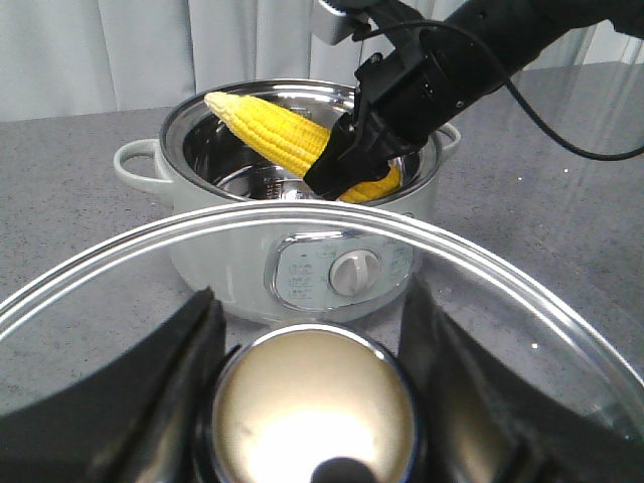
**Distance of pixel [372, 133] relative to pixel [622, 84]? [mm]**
893 mm

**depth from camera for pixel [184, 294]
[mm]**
446 mm

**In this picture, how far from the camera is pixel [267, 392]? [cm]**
9.3 cm

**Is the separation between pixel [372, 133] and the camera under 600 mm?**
yes

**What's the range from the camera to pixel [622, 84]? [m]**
0.999 m

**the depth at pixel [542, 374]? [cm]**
40.5 cm

